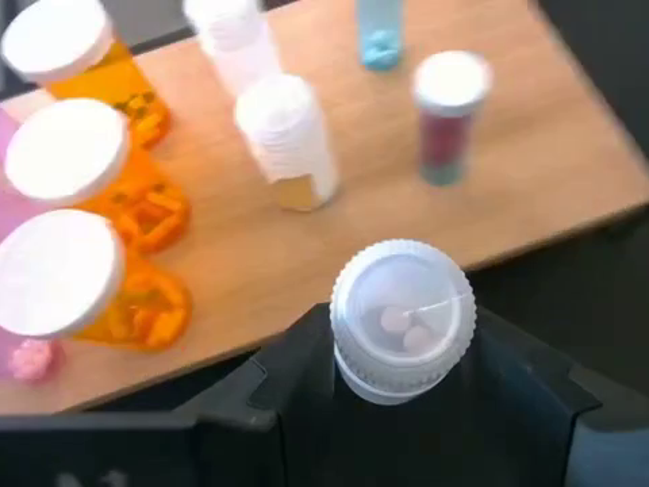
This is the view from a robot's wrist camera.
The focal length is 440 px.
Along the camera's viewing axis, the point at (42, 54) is 19.4 cm out.
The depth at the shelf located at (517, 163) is 21.1 cm.
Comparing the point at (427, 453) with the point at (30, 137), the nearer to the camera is the point at (30, 137).
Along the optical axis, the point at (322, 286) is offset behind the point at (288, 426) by 14.1 cm.
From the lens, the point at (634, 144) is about 25.0 cm away.
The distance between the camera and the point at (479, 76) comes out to 16.0 cm.
